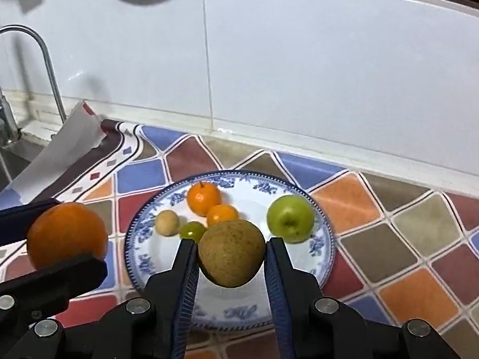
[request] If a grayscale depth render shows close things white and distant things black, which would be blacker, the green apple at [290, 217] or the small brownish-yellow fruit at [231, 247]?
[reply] the green apple
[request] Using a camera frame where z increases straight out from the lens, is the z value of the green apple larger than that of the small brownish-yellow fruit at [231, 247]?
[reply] yes
